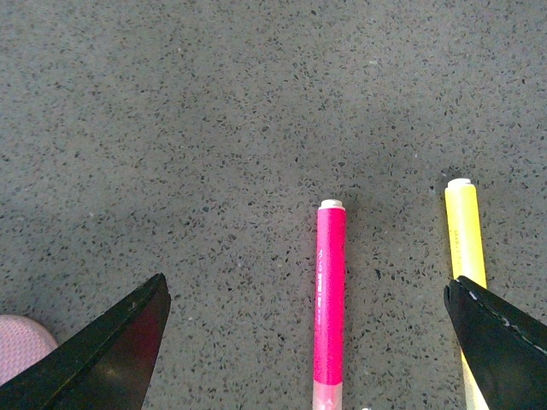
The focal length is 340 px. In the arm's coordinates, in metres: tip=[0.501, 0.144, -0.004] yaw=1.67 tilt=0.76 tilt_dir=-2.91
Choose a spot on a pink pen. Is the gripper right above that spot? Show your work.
Pink pen: pixel (329, 275)
Where the gripper would land: (307, 286)
Offset right in the picture ~ 0.012 m
Offset up in the picture ~ 0.006 m
Picture right, in the arm's axes = (cos(yaw), sin(yaw)) = (cos(1.67), sin(1.67)) = (-0.099, 0.995)
Picture up, in the arm's axes = (-sin(yaw), cos(yaw)) = (-0.995, -0.099)
Move = offset right * picture right + offset up * picture up = 0.012 * (-0.099, 0.995) + 0.006 * (-0.995, -0.099) = (-0.007, 0.011) m
Target = tip + move = (0.501, 0.144) + (-0.007, 0.011) = (0.494, 0.155) m
Length of the move = sqrt((-0.007)**2 + 0.011**2) = 0.013 m
Lined up (within 0.02 m)? 0.013 < 0.02, so yes
